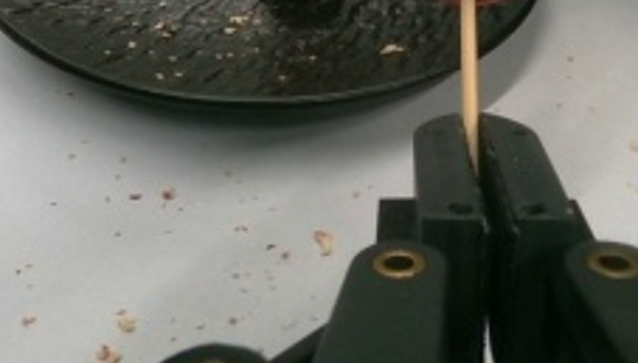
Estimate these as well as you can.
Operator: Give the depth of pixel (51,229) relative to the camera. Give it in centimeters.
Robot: Roughly 17cm.
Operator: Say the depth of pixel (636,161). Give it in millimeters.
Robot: Looks like 185mm.
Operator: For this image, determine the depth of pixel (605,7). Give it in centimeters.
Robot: The depth is 24cm.
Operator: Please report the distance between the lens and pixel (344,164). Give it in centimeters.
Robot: It's roughly 19cm from the lens.
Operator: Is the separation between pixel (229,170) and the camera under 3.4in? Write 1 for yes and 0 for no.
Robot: 0
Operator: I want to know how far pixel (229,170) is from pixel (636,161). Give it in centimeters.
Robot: Best guess: 13cm.
